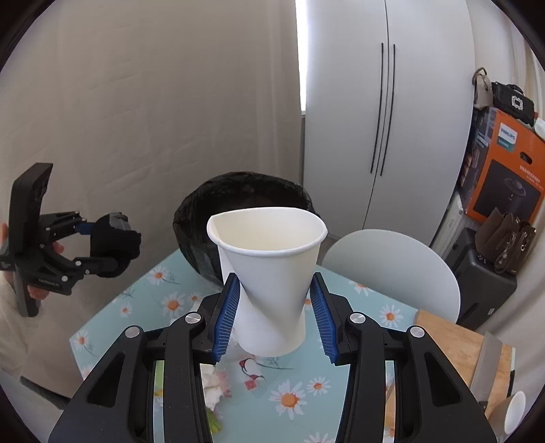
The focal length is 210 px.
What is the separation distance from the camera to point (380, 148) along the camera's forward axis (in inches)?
39.97

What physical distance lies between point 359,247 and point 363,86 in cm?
94.0

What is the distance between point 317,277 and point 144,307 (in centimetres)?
44.5

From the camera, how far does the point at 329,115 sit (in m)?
1.091

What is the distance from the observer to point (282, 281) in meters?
0.100

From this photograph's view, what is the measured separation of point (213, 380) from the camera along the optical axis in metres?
0.249

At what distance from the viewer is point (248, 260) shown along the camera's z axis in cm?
9.5

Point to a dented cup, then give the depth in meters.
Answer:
(269, 266), 0.094 meters

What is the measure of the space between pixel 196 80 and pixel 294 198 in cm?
55.2

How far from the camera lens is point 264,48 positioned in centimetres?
69.9

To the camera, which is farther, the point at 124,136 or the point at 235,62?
the point at 235,62

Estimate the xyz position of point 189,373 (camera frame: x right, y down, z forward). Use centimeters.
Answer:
(-2.5, 4.4, 4.8)

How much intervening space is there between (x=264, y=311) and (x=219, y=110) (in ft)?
2.567

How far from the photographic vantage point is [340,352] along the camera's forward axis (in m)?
0.062

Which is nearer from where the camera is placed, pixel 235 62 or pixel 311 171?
pixel 235 62

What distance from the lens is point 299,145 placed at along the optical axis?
1.284m

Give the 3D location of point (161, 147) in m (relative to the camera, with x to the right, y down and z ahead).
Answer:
(-0.352, -0.254, 0.572)

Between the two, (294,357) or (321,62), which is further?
(321,62)
